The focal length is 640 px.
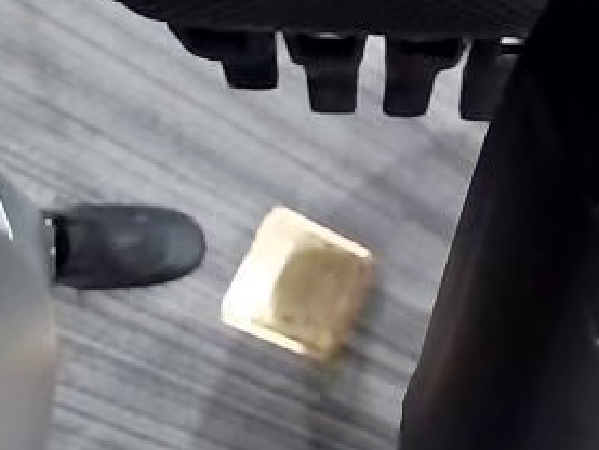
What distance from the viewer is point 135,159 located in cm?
63.5

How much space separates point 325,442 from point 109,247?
28.9 cm

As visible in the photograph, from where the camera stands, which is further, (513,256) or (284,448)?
(284,448)

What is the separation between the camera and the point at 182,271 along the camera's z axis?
61.2cm

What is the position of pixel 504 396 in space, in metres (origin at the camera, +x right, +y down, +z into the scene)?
(0.021, 0.018, 0.064)

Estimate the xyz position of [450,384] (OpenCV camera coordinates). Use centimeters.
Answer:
(1.7, 1.8, 7.3)

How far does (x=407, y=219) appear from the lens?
0.69 m

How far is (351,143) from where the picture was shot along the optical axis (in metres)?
0.68

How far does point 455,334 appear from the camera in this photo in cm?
7.3

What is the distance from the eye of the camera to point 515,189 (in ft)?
0.21

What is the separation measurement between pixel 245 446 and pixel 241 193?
0.807 ft

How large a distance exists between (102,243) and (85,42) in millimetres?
193

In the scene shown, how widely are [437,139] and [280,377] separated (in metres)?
0.30

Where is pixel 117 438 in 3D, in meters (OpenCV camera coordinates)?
(-0.160, 0.192, 0.627)

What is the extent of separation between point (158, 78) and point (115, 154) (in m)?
0.08

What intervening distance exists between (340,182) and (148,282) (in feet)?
0.70

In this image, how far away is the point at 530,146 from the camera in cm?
6.1

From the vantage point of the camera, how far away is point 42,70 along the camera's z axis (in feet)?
2.03

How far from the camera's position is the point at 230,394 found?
0.65 m

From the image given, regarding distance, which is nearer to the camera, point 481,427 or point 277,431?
point 481,427
